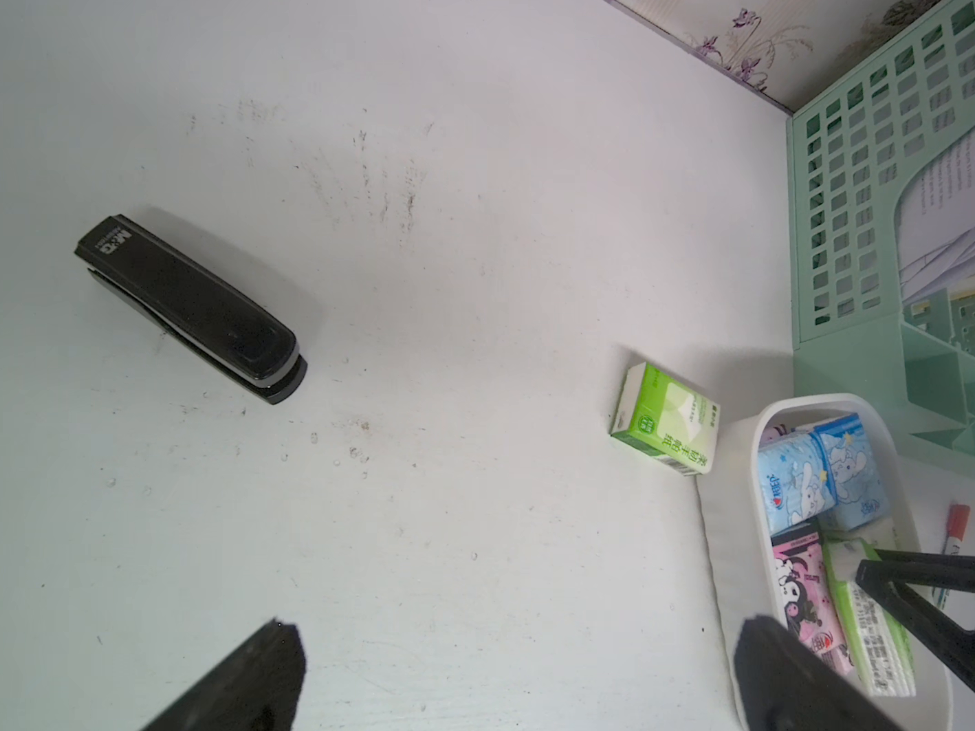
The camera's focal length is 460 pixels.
how far do the fingers have to go forward to get to the black stapler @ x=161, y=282
(in inches) Use a full sentence.
In the pointing direction, the distance still to close between the jaws and the black stapler is 5.8 inches.
how far do the fingers have to go forward to get to the green pack @ x=665, y=420
(in inches) Use a full sentence.
In the pointing direction, the distance still to close between the jaws and the green pack @ x=665, y=420 is 8.5 inches.
how far sideways is the black stapler from the tool tip
(in inches) Use a full sentence.
The lateral offset of the black stapler from the gripper fingertips is 6.5 inches left.
From the end effector's own viewpoint, up or down to point at the black stapler? Use a full sentence.
In the wrist camera image, pointing straight at the black stapler requires the gripper to move up.
What left-right shift would put the TCP in line with the green pack @ x=665, y=420? (in inches) Use a full sentence.
Relative to the jaws, the side-to-side position of the green pack @ x=665, y=420 is 4.0 inches right.
